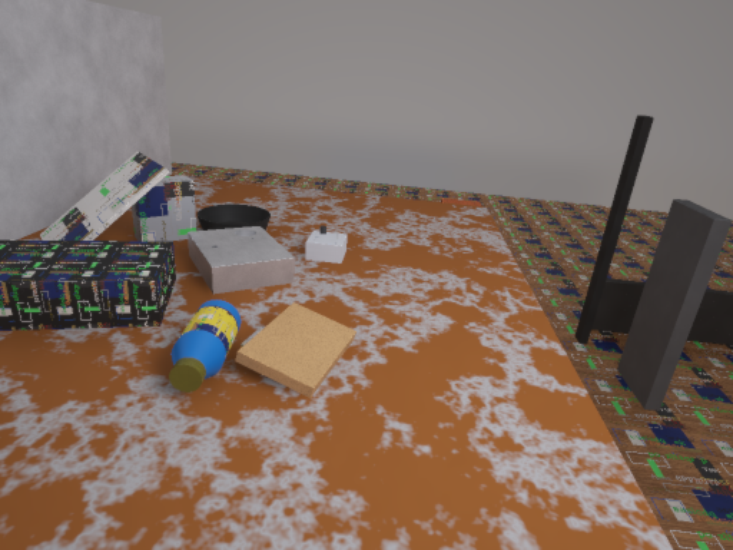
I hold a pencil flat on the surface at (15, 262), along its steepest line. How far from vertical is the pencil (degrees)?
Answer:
90
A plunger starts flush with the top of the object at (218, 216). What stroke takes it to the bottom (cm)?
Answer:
3
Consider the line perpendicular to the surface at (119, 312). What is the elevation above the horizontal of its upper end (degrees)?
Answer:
0
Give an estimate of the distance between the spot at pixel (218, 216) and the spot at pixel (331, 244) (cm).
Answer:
28
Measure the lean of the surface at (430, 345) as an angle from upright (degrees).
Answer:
90
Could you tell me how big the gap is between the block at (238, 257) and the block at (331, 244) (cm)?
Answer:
5
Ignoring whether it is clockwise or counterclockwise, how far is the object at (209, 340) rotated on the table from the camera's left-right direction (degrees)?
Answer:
89
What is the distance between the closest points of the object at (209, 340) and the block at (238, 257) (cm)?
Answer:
12
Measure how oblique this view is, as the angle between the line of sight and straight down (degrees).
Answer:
67
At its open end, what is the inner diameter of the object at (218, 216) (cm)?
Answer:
13
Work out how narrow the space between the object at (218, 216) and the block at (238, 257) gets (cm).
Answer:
3
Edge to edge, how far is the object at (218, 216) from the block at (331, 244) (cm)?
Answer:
10
